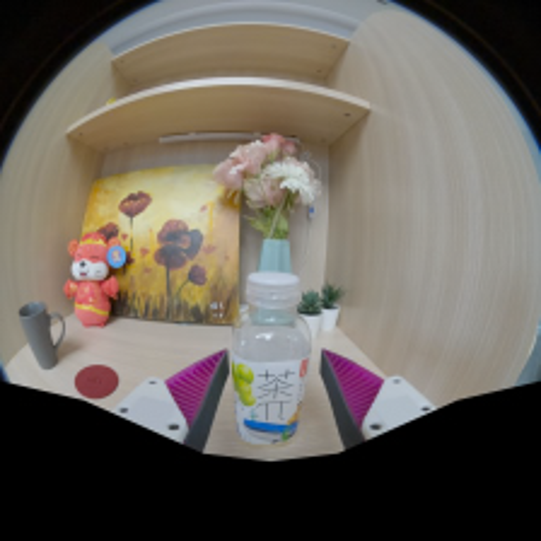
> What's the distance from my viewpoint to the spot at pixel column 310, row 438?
From the viewpoint of this photo, the spot at pixel column 310, row 438 is 0.174 m away.
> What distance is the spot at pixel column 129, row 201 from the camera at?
The scene depth at the spot at pixel column 129, row 201 is 0.450 m.
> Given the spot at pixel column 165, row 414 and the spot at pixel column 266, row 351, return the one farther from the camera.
Of the spot at pixel column 165, row 414 and the spot at pixel column 266, row 351, the camera is farther from the spot at pixel column 266, row 351.
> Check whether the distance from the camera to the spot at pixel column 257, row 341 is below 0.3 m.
yes
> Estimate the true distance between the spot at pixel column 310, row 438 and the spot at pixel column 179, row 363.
The spot at pixel column 310, row 438 and the spot at pixel column 179, row 363 are 0.240 m apart.
